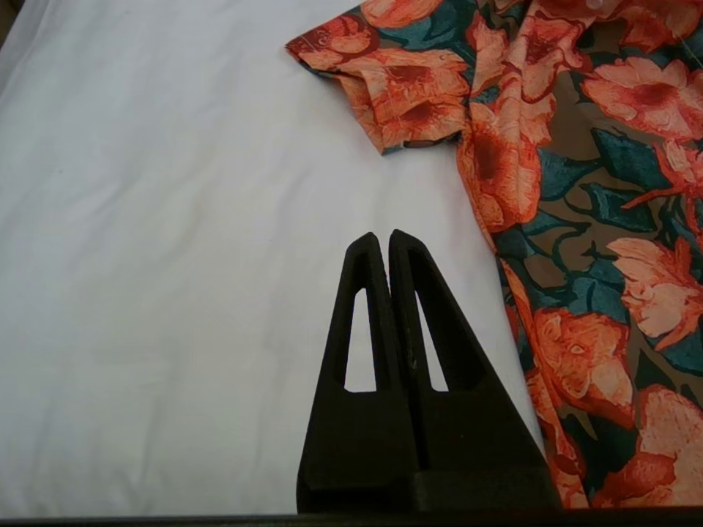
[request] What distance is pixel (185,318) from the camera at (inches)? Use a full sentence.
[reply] The camera is separated from pixel (185,318) by 12.3 in.
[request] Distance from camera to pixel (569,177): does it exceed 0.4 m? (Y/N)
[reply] N.
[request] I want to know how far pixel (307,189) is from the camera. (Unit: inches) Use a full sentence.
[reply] The depth of pixel (307,189) is 13.9 in.
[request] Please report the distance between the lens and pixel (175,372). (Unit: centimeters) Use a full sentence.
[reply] Along the camera's viewing axis, pixel (175,372) is 29.7 cm out.
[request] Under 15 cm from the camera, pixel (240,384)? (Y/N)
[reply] N.
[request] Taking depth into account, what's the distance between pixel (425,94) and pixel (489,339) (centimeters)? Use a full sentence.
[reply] From pixel (425,94) to pixel (489,339) it is 19.6 cm.
